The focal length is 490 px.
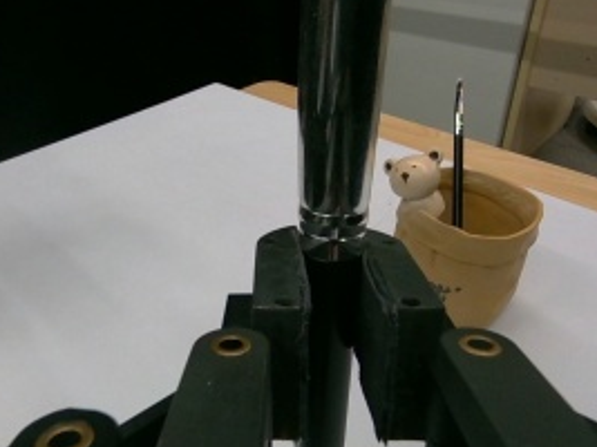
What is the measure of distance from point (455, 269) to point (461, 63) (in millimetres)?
1375

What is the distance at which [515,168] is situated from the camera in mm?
500

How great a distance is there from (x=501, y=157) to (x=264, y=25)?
1.222 metres

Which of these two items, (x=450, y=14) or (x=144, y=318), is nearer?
(x=144, y=318)

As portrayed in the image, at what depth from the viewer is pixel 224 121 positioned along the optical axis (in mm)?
571

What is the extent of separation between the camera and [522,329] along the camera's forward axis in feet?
0.985

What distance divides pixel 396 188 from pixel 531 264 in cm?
14.4

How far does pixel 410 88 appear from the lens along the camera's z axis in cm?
163.4

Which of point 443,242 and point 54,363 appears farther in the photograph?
point 54,363

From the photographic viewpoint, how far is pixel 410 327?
73 millimetres

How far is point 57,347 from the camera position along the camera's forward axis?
297 millimetres

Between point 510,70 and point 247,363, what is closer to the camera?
point 247,363

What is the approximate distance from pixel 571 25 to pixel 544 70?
0.128m

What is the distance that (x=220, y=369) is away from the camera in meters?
0.063

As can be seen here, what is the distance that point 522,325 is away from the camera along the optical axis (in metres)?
0.304

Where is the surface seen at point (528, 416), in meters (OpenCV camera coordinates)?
(0.026, 0.022, 0.055)

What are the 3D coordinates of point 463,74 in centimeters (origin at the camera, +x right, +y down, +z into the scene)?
(49.9, -44.9, 149.7)

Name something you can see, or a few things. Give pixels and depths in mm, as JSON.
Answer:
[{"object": "thin dark-handled brush", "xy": [457, 148], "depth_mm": 304}]
